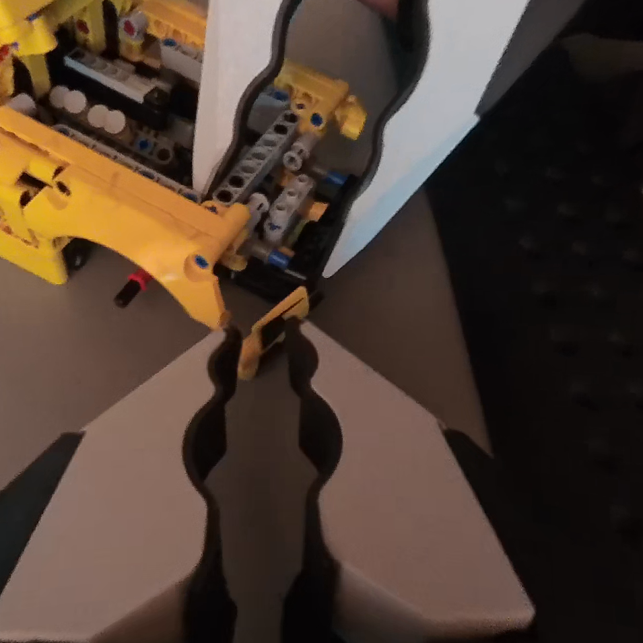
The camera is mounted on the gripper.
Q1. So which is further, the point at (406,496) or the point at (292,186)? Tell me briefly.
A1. The farther one is the point at (292,186).

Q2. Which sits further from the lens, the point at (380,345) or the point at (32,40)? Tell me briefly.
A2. The point at (380,345) is deeper.

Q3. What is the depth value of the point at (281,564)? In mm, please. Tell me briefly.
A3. 156 mm, roughly.

